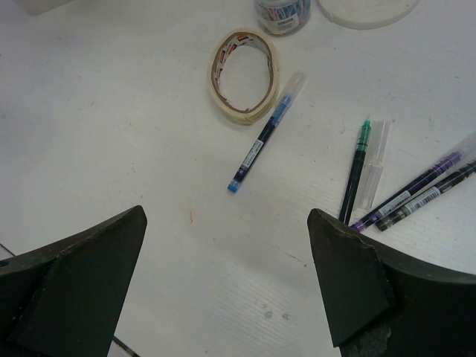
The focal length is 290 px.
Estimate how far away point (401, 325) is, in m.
0.068
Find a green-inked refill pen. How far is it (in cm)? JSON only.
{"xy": [359, 158], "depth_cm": 26.6}
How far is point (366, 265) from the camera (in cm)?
8.6
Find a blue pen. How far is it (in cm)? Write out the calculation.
Location: (296, 82)
Opposite edges: (230, 192), (302, 72)
Span in the image = sqrt((302 - 230)^2 + (192 - 72)^2) = 140 px
Real span ≈ 14.6 cm
Distance from the camera = focal length * real span / span in the image = 290 * 14.6 / 140 = 30.2 cm
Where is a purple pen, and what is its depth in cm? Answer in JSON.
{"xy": [466, 146], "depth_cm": 25.2}
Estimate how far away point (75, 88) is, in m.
0.376
